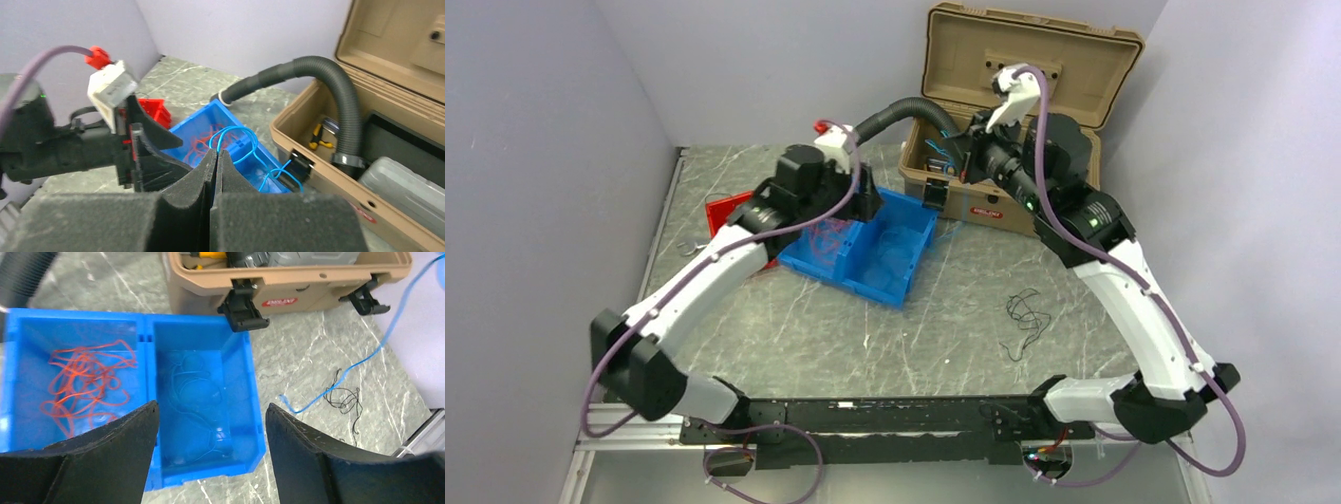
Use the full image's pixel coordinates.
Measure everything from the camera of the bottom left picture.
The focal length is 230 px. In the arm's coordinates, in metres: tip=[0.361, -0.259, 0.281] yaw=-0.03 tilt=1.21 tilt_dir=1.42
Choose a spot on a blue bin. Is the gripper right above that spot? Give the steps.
Blue bin: pixel (254, 409)
Where the gripper would land: (172, 433)
Error right in the picture ≈ 0.101 m
Error up in the picture ≈ 0.028 m
Picture right, in the arm's axes = (cos(yaw), sin(yaw)) = (cos(-0.03), sin(-0.03)) = (1.000, -0.030)
Picture up, in the arm's axes = (-sin(yaw), cos(yaw)) = (0.030, 1.000)
Move = error right × picture right + error up × picture up = 0.101 × (1.000, -0.030) + 0.028 × (0.030, 1.000) = (0.102, 0.025) m
Target = tip + move = (0.361, -0.259) + (0.102, 0.025) = (0.463, -0.234) m
Length of the move = √(0.102² + 0.025²) = 0.105 m
Lined up (within 0.02 m)? 0.105 ≥ 0.02, so no
